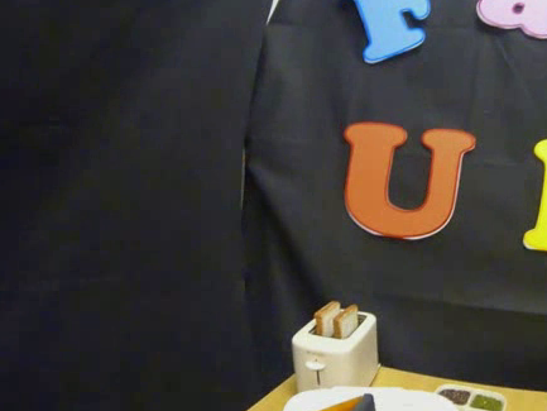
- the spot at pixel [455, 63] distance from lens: 0.819 m
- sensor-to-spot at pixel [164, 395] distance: 0.832 m
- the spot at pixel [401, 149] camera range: 0.871 m
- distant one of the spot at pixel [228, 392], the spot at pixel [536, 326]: The spot at pixel [228, 392]
